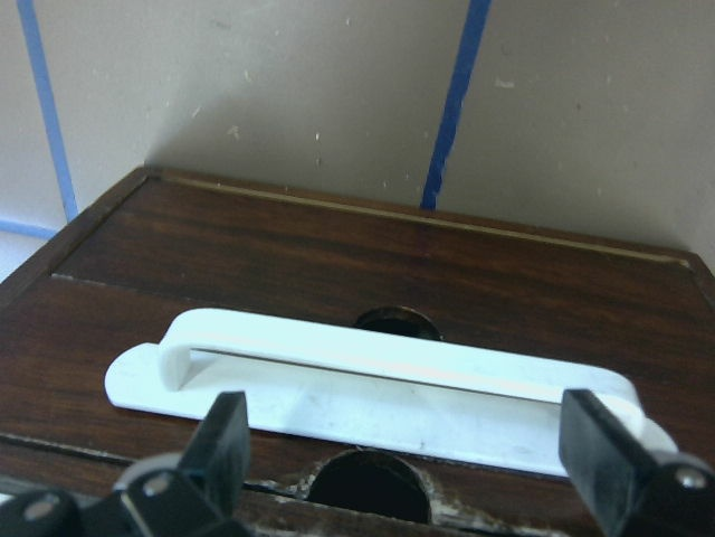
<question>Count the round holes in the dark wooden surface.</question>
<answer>There are two round holes in the wood.</answer>
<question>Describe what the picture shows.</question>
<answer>A white bar handle on a long base plate rests on a dark wooden surface with round holes, between two black gripper fingers, with a pale backdrop marked by blue strips behind it.</answer>
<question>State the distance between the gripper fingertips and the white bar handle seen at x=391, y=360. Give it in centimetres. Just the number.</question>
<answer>1.6</answer>
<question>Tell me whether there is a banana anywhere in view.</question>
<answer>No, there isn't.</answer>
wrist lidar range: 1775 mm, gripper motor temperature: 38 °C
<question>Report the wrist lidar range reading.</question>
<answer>1775 mm</answer>
